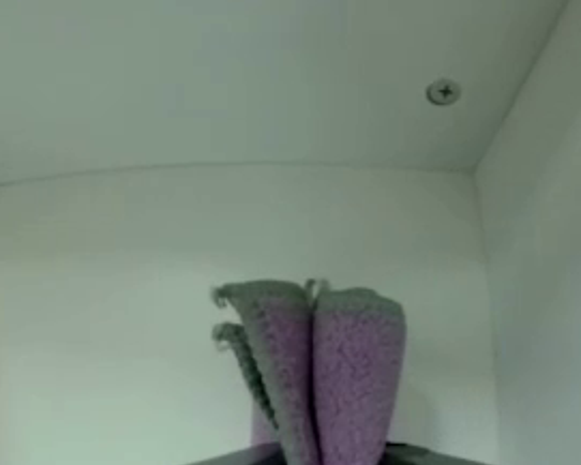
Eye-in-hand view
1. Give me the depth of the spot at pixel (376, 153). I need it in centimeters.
About 18.2 cm.
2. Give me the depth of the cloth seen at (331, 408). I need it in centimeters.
About 8.4 cm.
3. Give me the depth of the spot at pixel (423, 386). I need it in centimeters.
About 13.4 cm.
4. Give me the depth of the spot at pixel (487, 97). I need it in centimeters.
About 13.5 cm.
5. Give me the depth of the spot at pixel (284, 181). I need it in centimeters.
About 19.1 cm.
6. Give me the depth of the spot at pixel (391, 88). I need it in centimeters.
About 14.4 cm.
